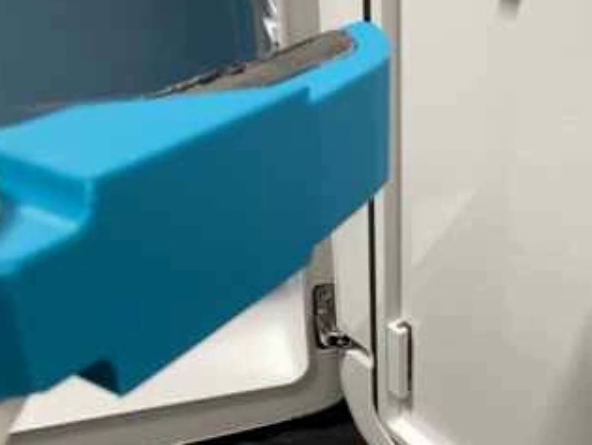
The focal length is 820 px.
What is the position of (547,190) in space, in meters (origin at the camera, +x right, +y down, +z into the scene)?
(0.072, -0.009, 0.230)

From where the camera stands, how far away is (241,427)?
15.21 inches

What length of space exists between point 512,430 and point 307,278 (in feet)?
0.37

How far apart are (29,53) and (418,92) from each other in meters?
0.32

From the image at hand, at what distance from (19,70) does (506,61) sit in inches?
14.24

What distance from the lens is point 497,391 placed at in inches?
11.03

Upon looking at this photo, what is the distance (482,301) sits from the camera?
27.2cm

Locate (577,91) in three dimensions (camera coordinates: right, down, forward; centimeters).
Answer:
(7.4, -3.5, 21.0)

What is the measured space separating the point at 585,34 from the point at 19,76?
1.285ft

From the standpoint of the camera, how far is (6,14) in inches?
19.38

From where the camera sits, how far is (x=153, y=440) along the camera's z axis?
1.254 feet

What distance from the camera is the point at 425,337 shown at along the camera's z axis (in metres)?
0.31

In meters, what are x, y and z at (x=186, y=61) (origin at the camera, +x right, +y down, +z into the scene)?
(-0.068, -0.102, 0.523)

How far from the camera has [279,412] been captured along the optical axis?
38.5 cm

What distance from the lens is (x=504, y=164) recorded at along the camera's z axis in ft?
0.79

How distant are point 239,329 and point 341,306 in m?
0.08

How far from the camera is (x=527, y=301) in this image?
25.2cm
